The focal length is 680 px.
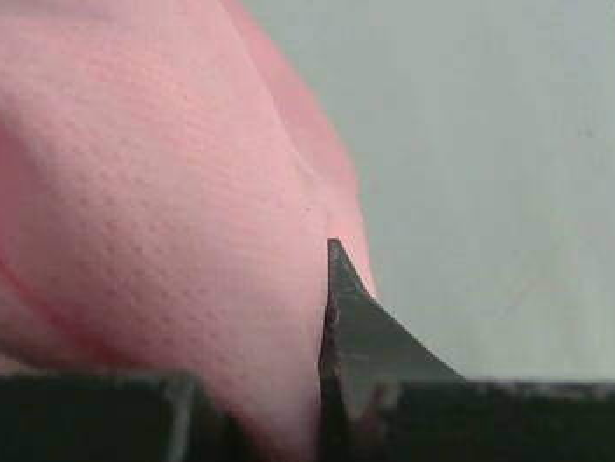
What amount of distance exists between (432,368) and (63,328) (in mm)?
44

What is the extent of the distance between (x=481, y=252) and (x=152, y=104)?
40.6 centimetres

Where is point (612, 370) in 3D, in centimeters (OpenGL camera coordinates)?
(26.6, -12.0, -60.7)

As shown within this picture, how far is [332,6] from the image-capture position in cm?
37.1

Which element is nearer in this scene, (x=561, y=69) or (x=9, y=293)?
(x=9, y=293)

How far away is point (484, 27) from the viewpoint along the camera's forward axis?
49.5 cm

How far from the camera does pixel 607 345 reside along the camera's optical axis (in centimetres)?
60.2

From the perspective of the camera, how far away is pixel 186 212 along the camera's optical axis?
0.264ft

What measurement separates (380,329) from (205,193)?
3.1 centimetres

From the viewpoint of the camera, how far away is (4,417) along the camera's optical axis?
34 mm

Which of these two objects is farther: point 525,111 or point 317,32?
point 525,111

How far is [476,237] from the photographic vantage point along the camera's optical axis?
1.512 feet

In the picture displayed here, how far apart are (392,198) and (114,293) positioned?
327 millimetres

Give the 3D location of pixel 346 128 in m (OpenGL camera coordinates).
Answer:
(0.022, 0.057, -0.374)

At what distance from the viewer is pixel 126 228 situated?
0.077 m

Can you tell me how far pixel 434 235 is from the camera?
42.5 cm
